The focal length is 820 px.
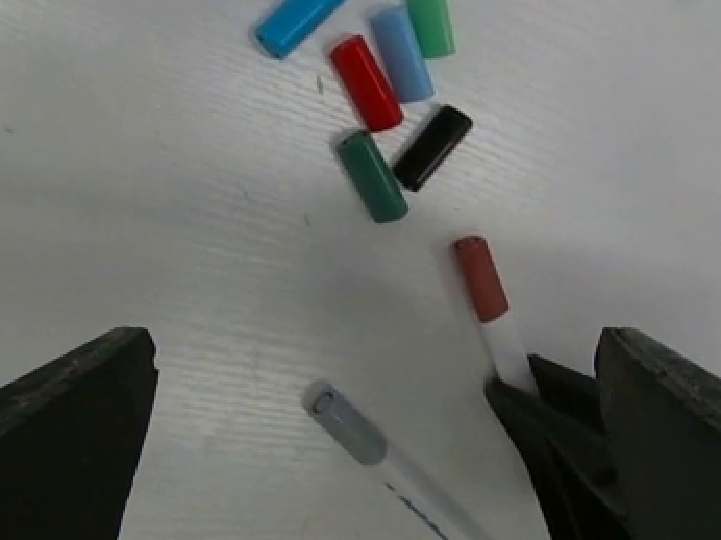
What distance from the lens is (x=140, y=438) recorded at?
0.15m

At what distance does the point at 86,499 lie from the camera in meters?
0.12

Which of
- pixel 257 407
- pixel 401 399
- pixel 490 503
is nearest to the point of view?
pixel 257 407

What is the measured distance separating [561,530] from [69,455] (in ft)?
0.70

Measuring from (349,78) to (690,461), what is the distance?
0.18 m

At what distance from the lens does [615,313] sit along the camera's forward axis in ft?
1.07

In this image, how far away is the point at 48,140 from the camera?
23.0 cm

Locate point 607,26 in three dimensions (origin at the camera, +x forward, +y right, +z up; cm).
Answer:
(29.6, 9.2, 9.1)

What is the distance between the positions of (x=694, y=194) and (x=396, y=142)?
0.461ft

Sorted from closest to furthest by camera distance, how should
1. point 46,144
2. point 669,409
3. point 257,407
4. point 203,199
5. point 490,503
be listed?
1. point 669,409
2. point 46,144
3. point 203,199
4. point 257,407
5. point 490,503

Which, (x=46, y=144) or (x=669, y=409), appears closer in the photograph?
(x=669, y=409)

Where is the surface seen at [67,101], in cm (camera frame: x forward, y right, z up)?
(23.0, -8.1, 4.7)

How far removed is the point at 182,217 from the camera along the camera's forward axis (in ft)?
0.82

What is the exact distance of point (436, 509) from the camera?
306mm

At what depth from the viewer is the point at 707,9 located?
313 mm

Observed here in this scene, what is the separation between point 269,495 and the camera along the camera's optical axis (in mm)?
282

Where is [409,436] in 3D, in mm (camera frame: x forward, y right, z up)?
(300, 18, -61)

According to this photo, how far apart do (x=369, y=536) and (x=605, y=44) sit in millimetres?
202

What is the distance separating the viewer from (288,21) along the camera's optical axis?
0.24 m

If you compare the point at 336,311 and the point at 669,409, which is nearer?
the point at 669,409

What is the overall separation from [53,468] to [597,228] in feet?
0.81

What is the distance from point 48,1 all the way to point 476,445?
210mm

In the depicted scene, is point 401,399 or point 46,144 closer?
point 46,144
